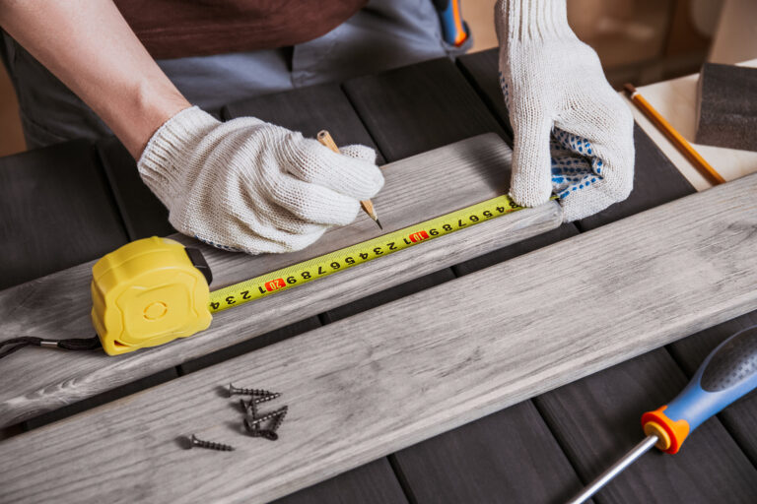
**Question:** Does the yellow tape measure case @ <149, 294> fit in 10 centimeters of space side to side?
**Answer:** Yep.

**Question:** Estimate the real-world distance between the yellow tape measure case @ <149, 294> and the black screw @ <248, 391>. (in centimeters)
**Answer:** Best guess: 8.4 centimeters.

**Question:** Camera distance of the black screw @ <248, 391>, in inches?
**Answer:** Around 24.6 inches.

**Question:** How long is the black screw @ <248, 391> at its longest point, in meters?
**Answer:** 0.031 meters, roughly.

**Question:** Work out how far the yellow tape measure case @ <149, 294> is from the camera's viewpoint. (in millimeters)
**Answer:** Close to 616 millimeters.

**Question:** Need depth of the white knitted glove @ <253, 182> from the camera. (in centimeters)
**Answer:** I'd estimate 66.5 centimeters.

